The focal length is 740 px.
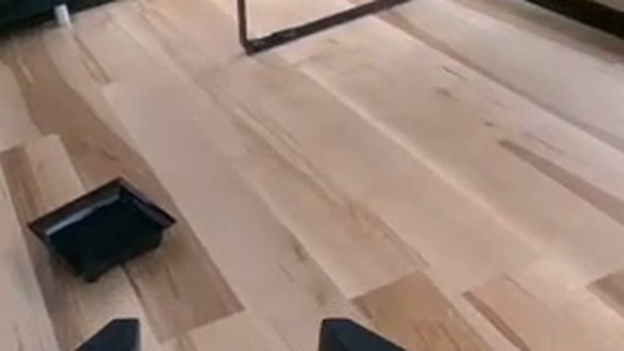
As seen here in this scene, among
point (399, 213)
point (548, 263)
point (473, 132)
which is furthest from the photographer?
point (473, 132)

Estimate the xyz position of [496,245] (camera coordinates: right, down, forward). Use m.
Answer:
(0.085, 0.034, 0.369)

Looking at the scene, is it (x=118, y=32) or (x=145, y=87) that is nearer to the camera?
(x=145, y=87)

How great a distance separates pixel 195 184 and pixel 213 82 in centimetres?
12.9

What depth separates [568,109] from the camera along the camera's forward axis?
0.464 meters

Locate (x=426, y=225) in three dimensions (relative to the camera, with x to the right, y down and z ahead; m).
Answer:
(0.055, 0.026, 0.386)

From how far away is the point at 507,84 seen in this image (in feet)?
1.626

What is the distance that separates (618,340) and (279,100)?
26.5cm

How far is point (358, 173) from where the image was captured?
428 mm

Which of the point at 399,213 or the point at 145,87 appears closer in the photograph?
the point at 399,213

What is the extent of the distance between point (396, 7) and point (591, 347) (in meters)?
0.360

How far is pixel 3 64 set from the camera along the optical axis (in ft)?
1.981

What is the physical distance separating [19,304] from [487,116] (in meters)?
0.293

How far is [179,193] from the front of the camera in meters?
0.424

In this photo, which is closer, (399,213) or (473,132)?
(399,213)

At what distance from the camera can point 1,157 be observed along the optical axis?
1.560ft

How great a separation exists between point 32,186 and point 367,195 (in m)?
0.207

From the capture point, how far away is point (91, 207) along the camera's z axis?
0.398 meters

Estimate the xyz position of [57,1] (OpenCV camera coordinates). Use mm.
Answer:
(-236, -163, 658)

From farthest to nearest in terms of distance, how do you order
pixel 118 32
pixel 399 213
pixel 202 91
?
1. pixel 118 32
2. pixel 202 91
3. pixel 399 213

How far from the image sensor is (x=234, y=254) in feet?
1.234

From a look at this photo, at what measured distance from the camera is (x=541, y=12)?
1.895 feet

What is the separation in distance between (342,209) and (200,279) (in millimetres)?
88
